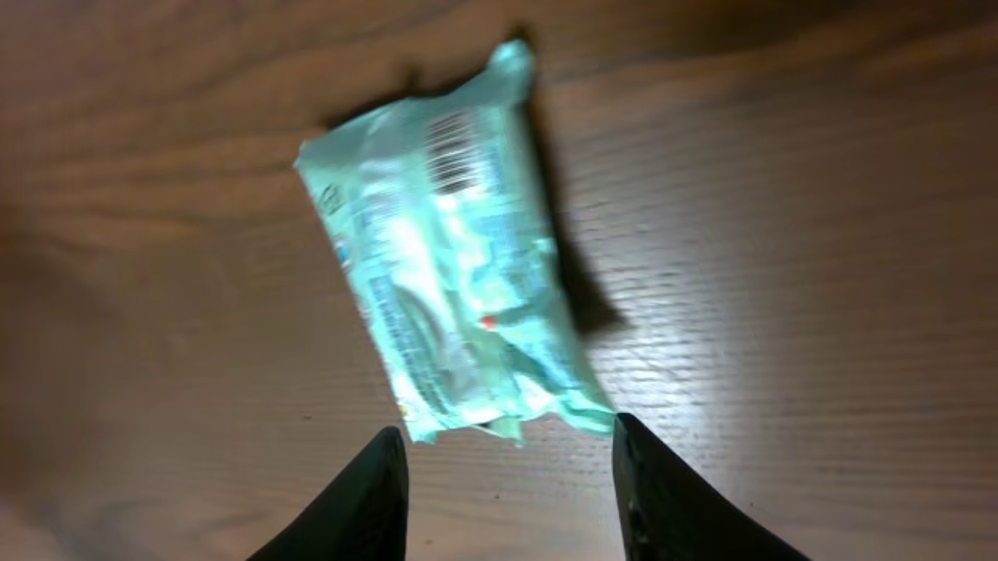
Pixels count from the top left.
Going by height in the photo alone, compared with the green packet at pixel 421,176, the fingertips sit lower.
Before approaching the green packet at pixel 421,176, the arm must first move 0.8 inches to the left and 1.5 inches up.
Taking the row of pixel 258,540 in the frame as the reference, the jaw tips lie above it.
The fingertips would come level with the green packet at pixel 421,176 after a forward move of 2.9 inches.
